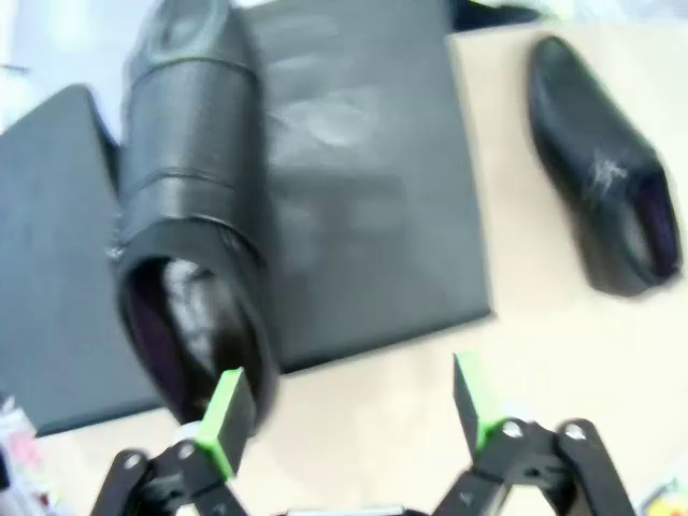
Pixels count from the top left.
Q1. What's farther from the viewpoint: the point at (195,28) or the point at (323,416)?
A1. That would be the point at (323,416).

Q2. What's the depth to the point at (38,332)? Measure in millimeters.
A2. Depth: 246 millimeters.

Q3. For the point at (254,51) and the point at (82,305), which is farther from the camera?
A3. The farther one is the point at (82,305).

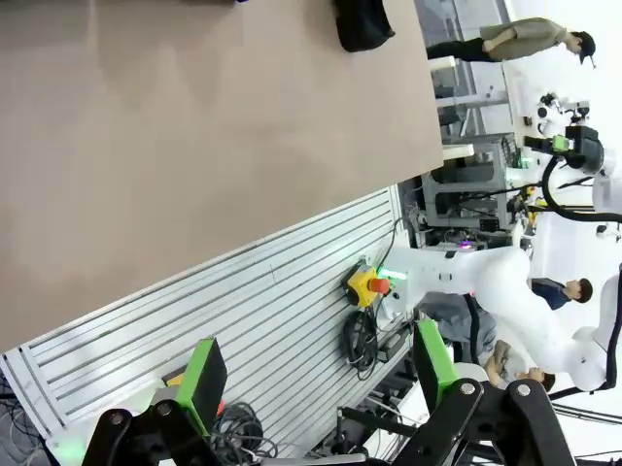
Q4. What's farther from the viewpoint: the point at (403,320) or the point at (307,84)?
A4. That would be the point at (403,320).

Q5. What's the depth to the point at (457,190)? Measure in millimeters.
A5. Depth: 2494 millimeters.

Q6. For the point at (410,115) and the point at (534,175), which is farther from the camera?
A6. The farther one is the point at (534,175).

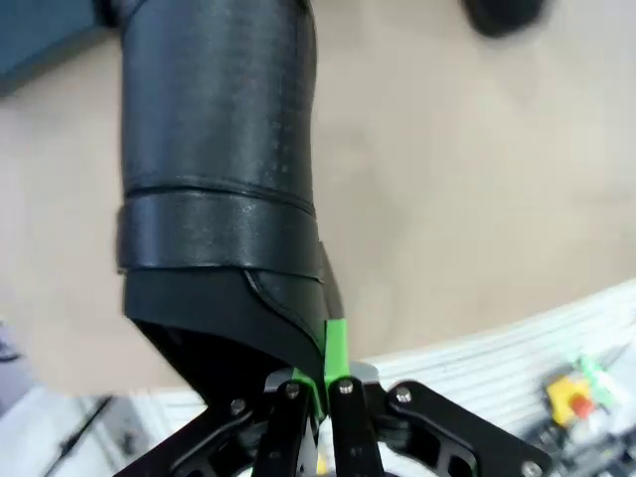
Q7. What's farther from the viewpoint: the point at (149,28) or the point at (26,187)?
A7. That would be the point at (26,187).

Q8. What's the depth to the point at (495,282)? Measure in millimeters.
A8. Depth: 360 millimeters.

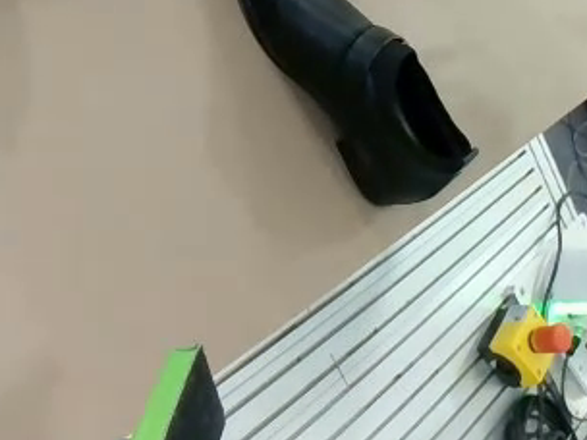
Q9. What's farther from the viewpoint: the point at (16,406) or the point at (566,105)?
A9. That would be the point at (566,105).

Q10. What's the depth to the point at (24,238)? Measure in millimeters.
A10. Depth: 423 millimeters.

